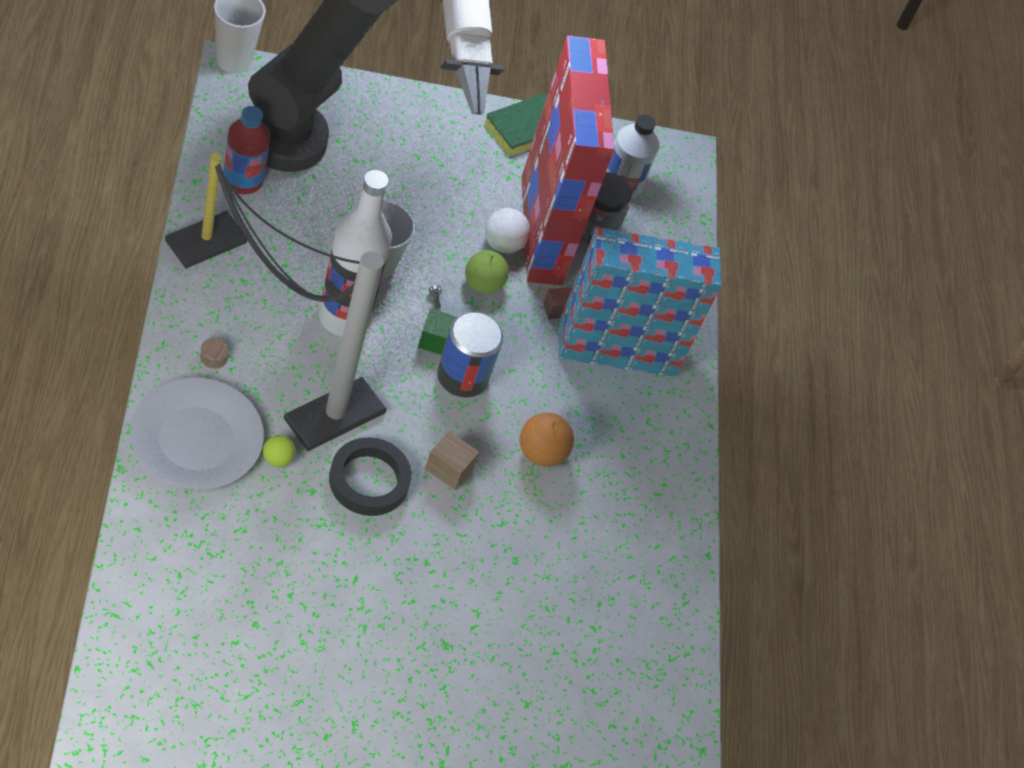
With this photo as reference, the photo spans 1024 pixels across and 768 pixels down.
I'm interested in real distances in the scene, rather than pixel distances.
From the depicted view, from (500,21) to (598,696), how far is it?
77.66 inches

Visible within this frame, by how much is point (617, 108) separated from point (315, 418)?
62.67 inches

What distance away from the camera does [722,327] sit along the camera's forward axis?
3.623 m

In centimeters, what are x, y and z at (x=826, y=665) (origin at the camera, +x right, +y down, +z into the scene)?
(55.0, 49.2, 324.9)

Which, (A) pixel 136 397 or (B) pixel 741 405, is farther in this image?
(B) pixel 741 405

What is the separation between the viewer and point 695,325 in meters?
2.591

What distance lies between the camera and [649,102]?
3.922m

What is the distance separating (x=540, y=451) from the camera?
2513 millimetres

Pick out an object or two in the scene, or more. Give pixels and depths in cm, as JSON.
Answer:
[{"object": "cup", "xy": [237, 32], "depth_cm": 275.7}, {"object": "plate", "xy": [196, 433], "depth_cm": 247.2}]

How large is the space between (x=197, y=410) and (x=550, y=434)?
1.560ft

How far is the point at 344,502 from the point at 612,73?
1.756 m

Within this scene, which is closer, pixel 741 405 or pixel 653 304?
pixel 653 304

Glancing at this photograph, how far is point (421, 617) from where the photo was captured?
7.856ft

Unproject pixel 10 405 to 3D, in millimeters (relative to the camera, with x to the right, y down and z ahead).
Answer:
(-864, 37, 3199)

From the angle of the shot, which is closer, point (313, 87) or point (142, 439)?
point (142, 439)

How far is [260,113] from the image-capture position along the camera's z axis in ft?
8.602

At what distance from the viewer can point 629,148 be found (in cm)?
278.2

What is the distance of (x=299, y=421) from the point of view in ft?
8.213
